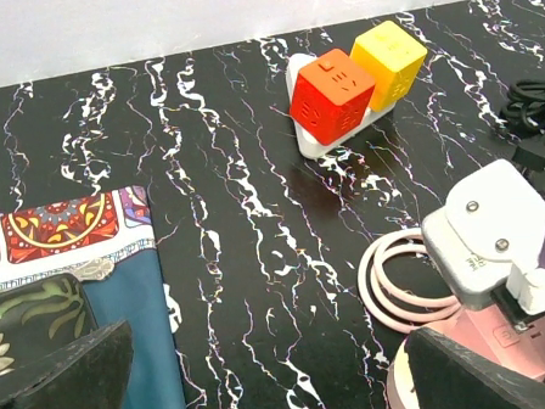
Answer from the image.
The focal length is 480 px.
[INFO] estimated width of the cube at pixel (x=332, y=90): 8.4 cm
